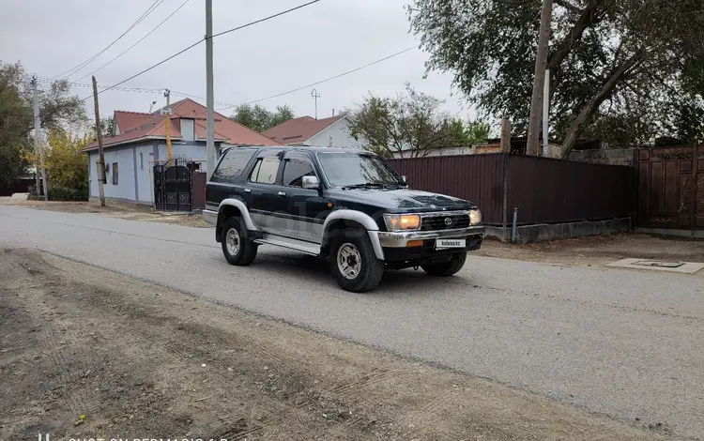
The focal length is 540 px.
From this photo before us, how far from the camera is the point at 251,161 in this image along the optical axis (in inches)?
361

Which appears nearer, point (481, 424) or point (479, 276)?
point (481, 424)

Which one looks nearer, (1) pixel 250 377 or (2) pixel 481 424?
(2) pixel 481 424

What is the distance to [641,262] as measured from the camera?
10.5m

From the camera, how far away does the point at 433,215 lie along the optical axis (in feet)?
22.8

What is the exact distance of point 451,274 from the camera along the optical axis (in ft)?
27.0

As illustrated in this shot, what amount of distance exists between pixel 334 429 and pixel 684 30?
16380 millimetres

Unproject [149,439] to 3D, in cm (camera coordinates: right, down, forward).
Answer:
(-120, 130, 320)

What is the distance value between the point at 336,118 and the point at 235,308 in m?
41.0

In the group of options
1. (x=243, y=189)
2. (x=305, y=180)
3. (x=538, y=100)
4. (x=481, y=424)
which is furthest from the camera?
(x=538, y=100)

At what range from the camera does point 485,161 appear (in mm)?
13180

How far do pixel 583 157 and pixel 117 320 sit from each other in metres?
17.1

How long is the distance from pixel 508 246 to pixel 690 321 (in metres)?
6.87

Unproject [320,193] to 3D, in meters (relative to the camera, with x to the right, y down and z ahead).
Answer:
(-0.45, -0.38, 7.65)

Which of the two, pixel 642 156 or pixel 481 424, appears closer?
pixel 481 424

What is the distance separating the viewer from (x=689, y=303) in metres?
6.58

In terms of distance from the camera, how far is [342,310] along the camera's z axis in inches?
244

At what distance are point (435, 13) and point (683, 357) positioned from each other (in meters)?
17.3

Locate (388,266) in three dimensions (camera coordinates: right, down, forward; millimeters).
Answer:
(474, 597, 7082)

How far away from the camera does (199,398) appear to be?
3744 millimetres

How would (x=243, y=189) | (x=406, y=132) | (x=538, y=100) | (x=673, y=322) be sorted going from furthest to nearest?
(x=406, y=132)
(x=538, y=100)
(x=243, y=189)
(x=673, y=322)

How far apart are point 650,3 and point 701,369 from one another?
1316cm

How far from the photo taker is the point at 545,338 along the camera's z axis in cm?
513
